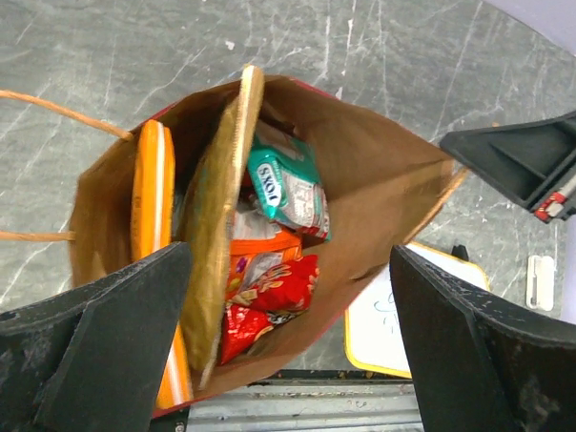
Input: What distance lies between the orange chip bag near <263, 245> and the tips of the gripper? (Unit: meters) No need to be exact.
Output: 0.23
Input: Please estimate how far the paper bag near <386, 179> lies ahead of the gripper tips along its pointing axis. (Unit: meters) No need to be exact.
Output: 0.18
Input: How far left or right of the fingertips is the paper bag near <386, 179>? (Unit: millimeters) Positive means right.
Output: 78
